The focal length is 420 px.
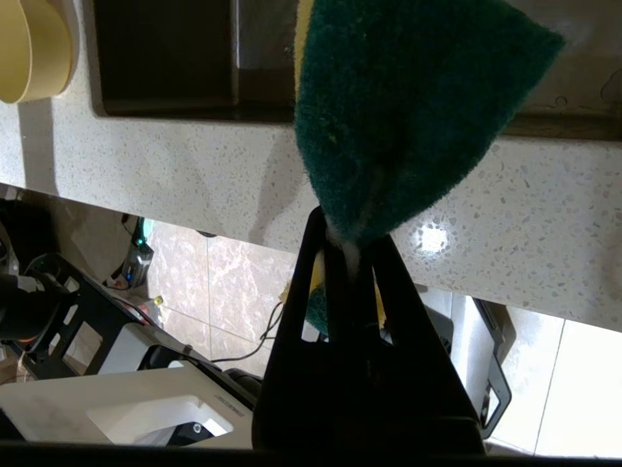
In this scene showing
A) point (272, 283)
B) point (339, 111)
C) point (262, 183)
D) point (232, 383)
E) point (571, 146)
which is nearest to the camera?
point (339, 111)

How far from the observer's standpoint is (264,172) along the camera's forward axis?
0.339 meters

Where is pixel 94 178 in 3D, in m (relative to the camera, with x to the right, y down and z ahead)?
(-0.250, -0.063, 0.473)

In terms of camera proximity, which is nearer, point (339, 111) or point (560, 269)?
point (339, 111)

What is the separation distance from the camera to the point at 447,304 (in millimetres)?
911

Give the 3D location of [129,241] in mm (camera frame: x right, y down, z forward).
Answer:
(-847, 38, 1920)

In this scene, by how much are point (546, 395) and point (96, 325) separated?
1.092 m

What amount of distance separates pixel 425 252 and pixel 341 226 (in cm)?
19.3

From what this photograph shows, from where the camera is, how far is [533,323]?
1079 mm

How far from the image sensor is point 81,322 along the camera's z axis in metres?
0.565

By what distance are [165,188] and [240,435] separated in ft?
0.826

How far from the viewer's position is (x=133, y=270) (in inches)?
72.96

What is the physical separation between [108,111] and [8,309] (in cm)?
28.0

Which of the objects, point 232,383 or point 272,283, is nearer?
point 232,383

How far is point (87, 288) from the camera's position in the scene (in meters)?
0.575

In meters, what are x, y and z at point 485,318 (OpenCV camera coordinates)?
(0.369, 0.181, 0.888)

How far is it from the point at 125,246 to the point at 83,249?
36.4 cm

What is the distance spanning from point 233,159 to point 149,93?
0.241 metres

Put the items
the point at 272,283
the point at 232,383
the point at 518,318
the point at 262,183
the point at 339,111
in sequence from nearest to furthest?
the point at 339,111
the point at 262,183
the point at 232,383
the point at 518,318
the point at 272,283

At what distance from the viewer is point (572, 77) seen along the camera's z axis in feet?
1.293

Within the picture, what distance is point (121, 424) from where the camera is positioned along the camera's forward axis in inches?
13.52

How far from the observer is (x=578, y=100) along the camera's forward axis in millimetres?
396

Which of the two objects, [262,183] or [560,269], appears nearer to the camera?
[560,269]
